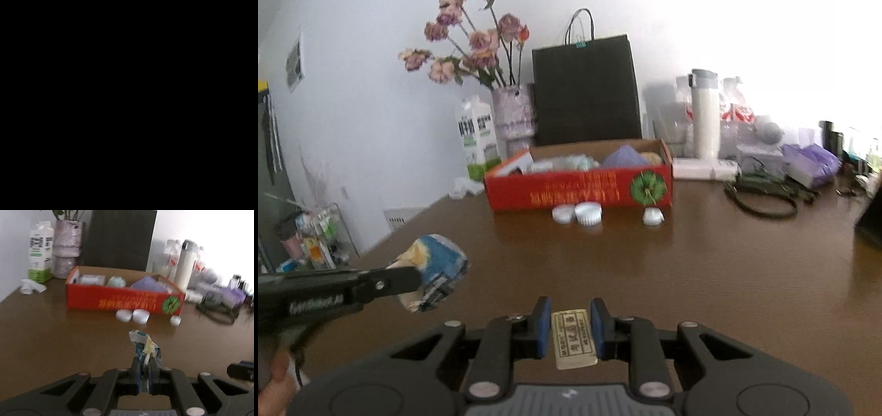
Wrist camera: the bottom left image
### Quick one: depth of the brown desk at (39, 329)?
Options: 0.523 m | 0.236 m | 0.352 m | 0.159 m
0.352 m

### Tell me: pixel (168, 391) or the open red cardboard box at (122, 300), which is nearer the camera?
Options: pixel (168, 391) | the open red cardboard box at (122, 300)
pixel (168, 391)

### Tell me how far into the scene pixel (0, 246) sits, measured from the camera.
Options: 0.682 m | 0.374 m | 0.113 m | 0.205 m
0.682 m

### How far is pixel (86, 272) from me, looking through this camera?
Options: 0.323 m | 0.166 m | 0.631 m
0.631 m

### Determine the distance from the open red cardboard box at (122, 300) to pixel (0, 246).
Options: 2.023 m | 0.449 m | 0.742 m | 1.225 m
0.742 m

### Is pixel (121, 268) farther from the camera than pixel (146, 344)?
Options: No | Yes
Yes

